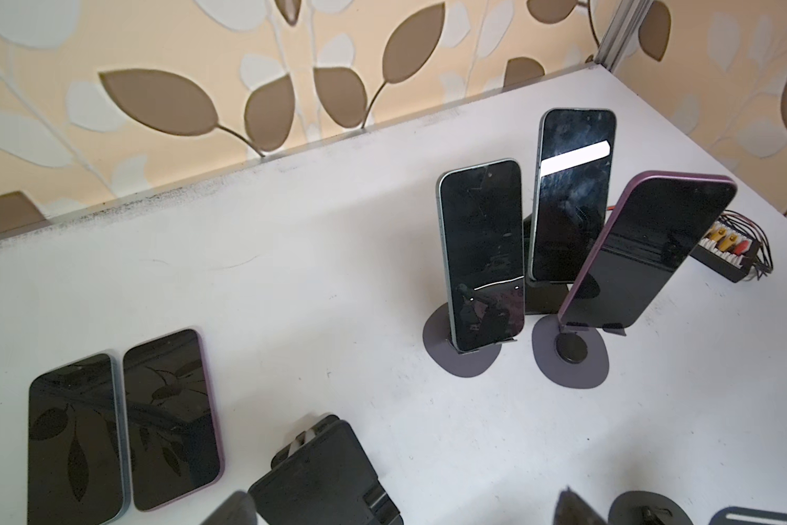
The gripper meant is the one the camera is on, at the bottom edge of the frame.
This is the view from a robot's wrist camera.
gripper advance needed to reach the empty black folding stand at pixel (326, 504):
9.1cm
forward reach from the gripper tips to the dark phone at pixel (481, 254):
21.7cm
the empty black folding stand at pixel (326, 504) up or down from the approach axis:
down
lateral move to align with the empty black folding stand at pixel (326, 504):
left 5.3cm
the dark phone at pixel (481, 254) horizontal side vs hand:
right
